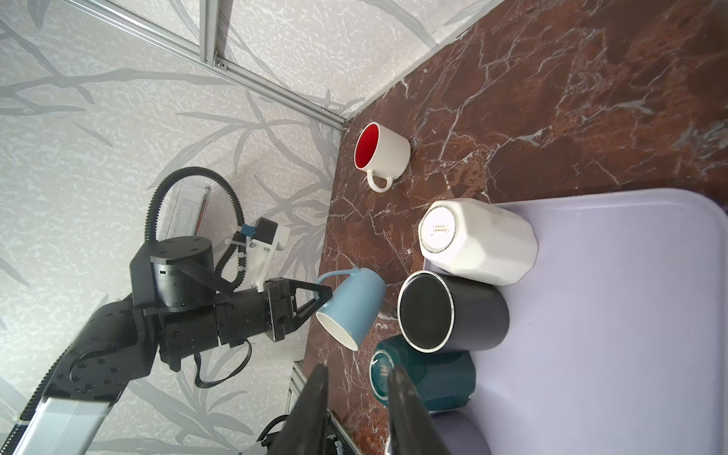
(1) If you stretched a string from pixel 380,250 straight to pixel 482,385, how long would it be in cm? Tell me briefly.
Solution: Straight-line distance, pixel 380,250 to pixel 482,385: 27.7 cm.
(2) how far pixel 329,195 from pixel 585,395
Use cm. Use a full sentence.
Solution: Pixel 329,195 and pixel 585,395 sit about 73.4 cm from each other.
(3) Determine the distance from pixel 567,60 to pixel 424,45. Use cm. Use a full sentence.
Solution: Going straight from pixel 567,60 to pixel 424,45 covers 31.3 cm.
(4) Please tell me the depth of pixel 585,395 as seen from the camera. Use cm. Use a full sentence.
Solution: Along the camera's viewing axis, pixel 585,395 is 22.4 cm out.
